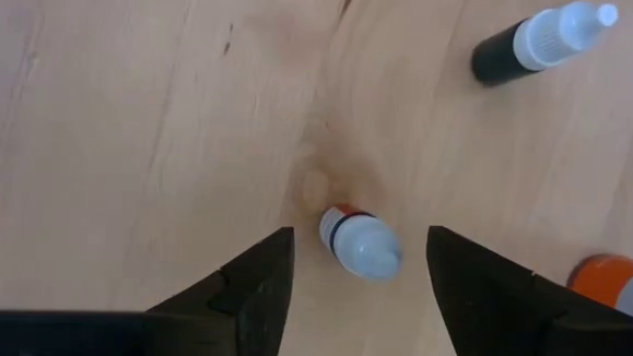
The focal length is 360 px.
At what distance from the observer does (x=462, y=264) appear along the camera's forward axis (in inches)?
3.04

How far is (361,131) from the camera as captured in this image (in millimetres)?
138

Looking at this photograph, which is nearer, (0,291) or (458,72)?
(0,291)

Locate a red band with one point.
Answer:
(349,209)

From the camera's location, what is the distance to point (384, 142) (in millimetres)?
139

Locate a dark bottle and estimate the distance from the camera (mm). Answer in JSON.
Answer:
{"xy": [539, 42], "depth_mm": 109}

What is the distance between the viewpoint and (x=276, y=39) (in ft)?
0.430

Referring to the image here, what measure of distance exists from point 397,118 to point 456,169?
3.3 centimetres

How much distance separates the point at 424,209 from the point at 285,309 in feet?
0.243

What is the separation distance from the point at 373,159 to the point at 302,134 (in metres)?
0.030

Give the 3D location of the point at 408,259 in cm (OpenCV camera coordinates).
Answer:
(3.7, 3.3, 14.1)

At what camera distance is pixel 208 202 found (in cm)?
12.8

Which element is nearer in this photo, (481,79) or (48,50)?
(48,50)

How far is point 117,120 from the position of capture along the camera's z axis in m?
0.122

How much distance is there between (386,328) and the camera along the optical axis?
0.141 meters

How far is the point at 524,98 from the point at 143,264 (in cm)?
16.5

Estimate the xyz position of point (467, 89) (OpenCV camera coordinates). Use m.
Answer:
(0.062, -0.037, 0.146)

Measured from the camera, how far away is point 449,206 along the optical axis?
0.476 feet
